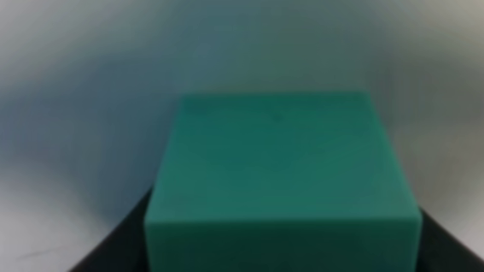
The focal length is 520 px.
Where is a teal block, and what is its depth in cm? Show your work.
Position in the image: (281, 182)
Edges: (156, 182), (405, 182)
Span in the image = 405 − 156 = 249 px
Physical span ≈ 4.0 cm
Depth = focal length × physical span ÷ span in the image = 520 × 4.0 ÷ 249 = 8.4 cm
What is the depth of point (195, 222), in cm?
7.6
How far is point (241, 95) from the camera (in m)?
0.105
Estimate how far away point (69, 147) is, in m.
0.105
